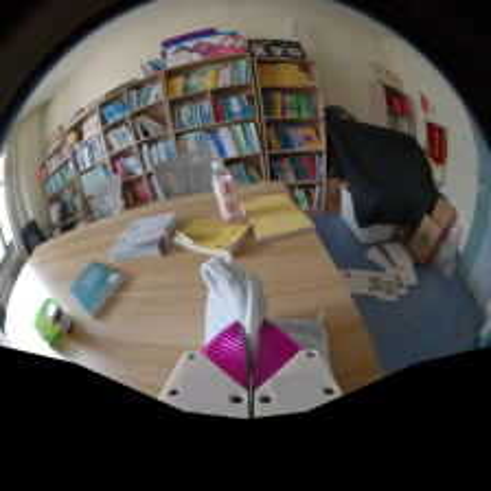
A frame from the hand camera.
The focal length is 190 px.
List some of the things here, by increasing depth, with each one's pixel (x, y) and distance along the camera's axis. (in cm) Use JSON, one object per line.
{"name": "teal book", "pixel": [95, 286], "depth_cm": 44.5}
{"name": "white plastic bottle", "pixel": [222, 178], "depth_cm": 53.6}
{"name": "yellow book", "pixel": [200, 235], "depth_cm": 56.7}
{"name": "yellow book", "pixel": [270, 218], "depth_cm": 60.8}
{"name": "white paper", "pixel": [389, 292], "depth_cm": 104.7}
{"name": "black cloth", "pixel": [386, 172], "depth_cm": 128.6}
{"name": "white paper", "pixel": [395, 250], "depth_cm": 133.9}
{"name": "white paper", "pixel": [373, 253], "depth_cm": 138.7}
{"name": "cardboard box", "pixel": [380, 231], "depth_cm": 141.0}
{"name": "yellow book", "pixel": [270, 134], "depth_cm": 156.4}

